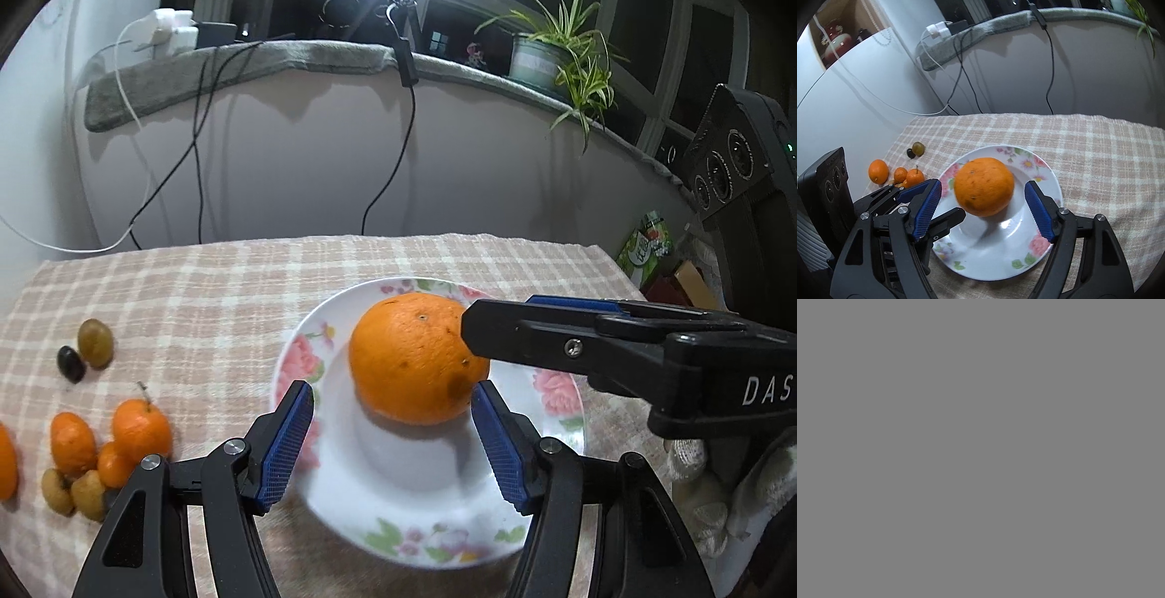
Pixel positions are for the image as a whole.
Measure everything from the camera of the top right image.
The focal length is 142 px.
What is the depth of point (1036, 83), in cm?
36.1
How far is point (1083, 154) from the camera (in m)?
0.173
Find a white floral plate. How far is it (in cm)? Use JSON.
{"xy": [1004, 248], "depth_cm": 13.3}
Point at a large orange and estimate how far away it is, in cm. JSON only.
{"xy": [984, 186], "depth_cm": 13.9}
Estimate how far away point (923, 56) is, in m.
0.425
